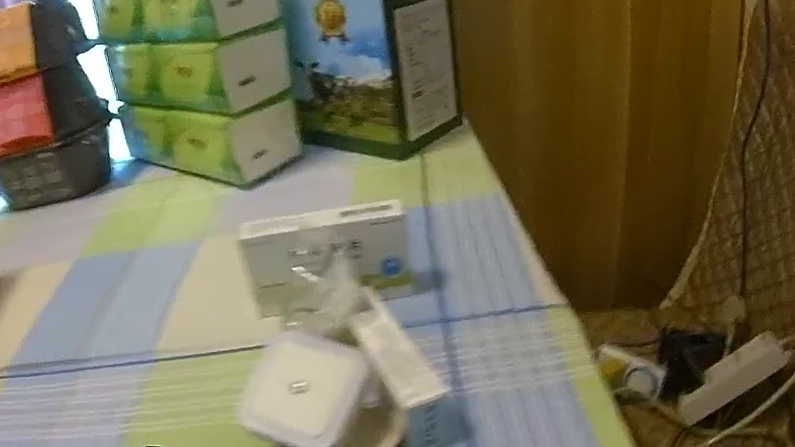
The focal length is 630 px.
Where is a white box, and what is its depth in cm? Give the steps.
Position in the image: (372, 233)
Opposite edges: (247, 270), (407, 245)
Apparent span = √((407 − 247)² + (270 − 245)²) = 162 px
True span ≈ 12.0 cm
Depth = focal length × true span ÷ apparent span = 630 × 12.0 ÷ 162 = 46.7 cm
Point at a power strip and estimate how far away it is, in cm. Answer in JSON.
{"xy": [762, 357], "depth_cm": 64.2}
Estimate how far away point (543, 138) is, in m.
0.860
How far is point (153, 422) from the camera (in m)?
0.400
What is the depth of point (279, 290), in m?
0.465
